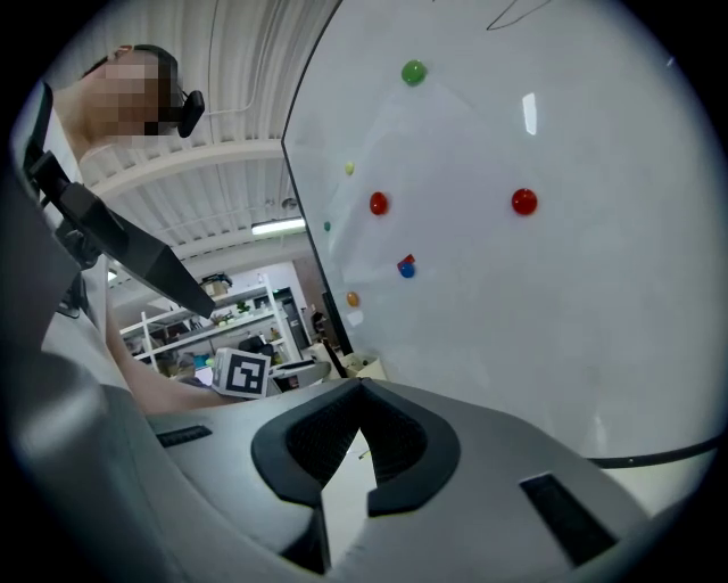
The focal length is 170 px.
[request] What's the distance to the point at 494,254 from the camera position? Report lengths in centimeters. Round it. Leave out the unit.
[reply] 13
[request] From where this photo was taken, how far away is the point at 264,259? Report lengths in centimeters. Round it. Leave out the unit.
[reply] 293
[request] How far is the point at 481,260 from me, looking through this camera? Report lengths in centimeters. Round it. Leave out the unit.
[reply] 14
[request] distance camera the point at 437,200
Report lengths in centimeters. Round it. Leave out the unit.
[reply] 16
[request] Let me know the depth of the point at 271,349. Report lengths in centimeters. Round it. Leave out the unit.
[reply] 212
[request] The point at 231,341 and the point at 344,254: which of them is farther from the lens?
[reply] point at 231,341
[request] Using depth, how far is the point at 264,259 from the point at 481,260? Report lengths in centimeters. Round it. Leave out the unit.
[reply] 345
